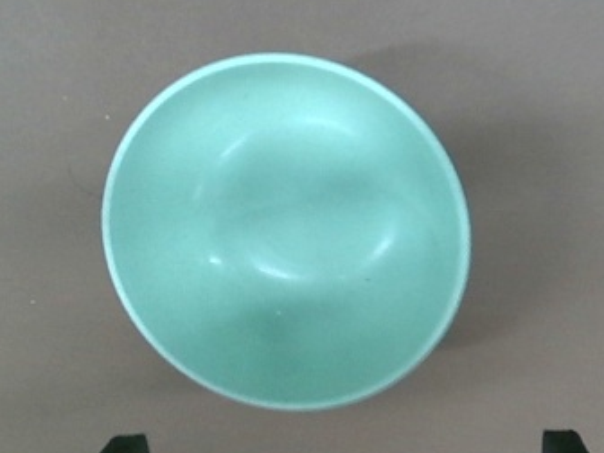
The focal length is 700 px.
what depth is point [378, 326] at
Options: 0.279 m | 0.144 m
0.279 m
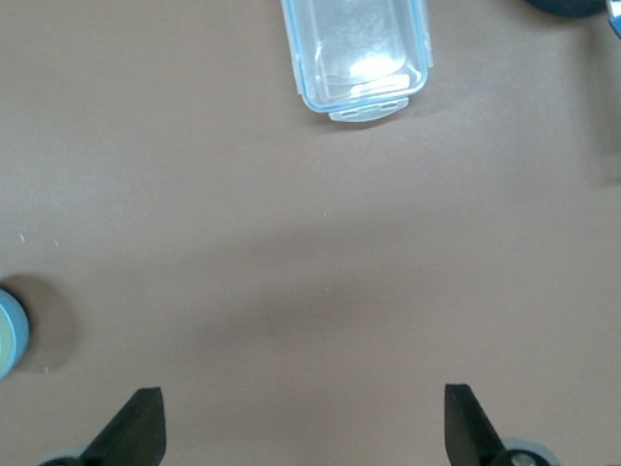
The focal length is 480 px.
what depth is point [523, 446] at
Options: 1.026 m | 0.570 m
0.570 m
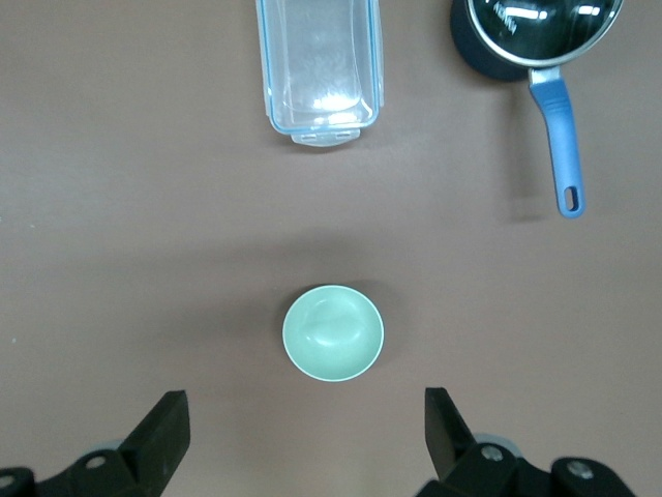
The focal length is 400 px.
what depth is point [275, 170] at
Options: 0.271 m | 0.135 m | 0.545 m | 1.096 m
0.545 m
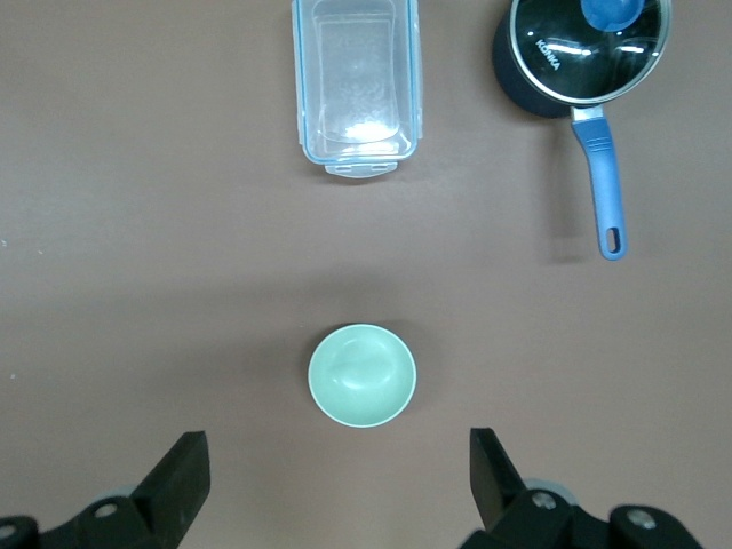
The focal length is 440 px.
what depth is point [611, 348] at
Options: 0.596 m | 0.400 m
0.596 m
